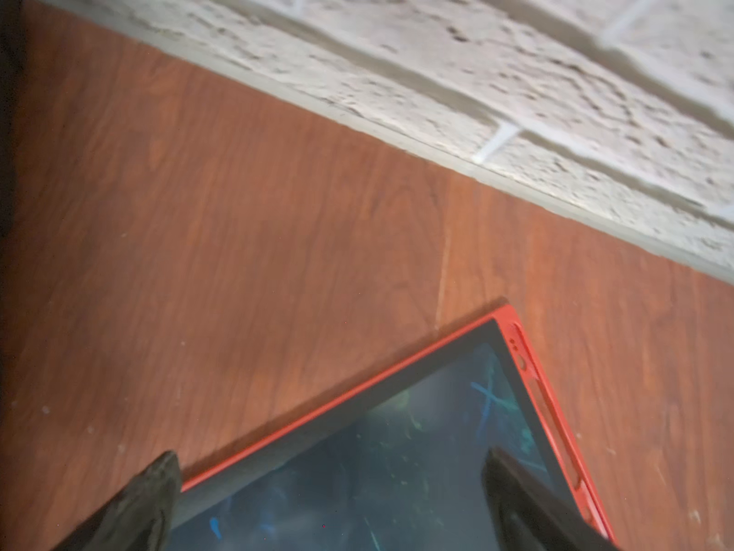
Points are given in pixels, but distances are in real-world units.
Question: Please determine how far apart pixel (58, 408) and pixel (9, 177) are. Answer in a sentence.
Answer: The segment joining pixel (58, 408) and pixel (9, 177) has a length of 9 centimetres.

Question: What's the depth to pixel (192, 300)? Answer in a sentence.
Answer: Relative to the camera, pixel (192, 300) sits at a depth of 13 centimetres.

Question: What depth does the camera see pixel (610, 258) at? Answer in a sentence.
Answer: From the lens, pixel (610, 258) is about 23 centimetres away.

Question: Tell me the distance from the viewpoint to pixel (58, 408). Answer in a sentence.
Answer: From the viewpoint of this photo, pixel (58, 408) is 10 centimetres away.

Question: Is pixel (335, 138) more distant from the camera than 7.5 centimetres? Yes or no?
Answer: Yes

